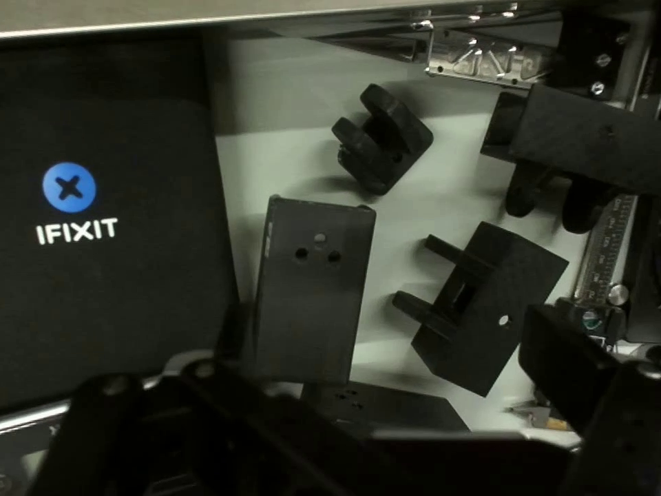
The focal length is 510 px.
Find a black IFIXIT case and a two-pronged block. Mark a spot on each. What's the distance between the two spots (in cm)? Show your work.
Black IFIXIT case: pixel (65, 296), depth ≈ 22.9 cm
Two-pronged block: pixel (491, 311), depth ≈ 23.6 cm
Difference in the image plane ≈ 19.6 cm
Depth difference = 23.6 - 22.9 = 0.7 cm
Straight-line distance = √(difference in the image plane² + depth difference²) = √(19.6² + 0.7²) = 19.6 cm
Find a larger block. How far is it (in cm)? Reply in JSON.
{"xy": [600, 141], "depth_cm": 22.1}
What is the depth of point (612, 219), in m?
0.264
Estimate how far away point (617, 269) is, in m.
0.275
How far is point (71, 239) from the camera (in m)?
0.222
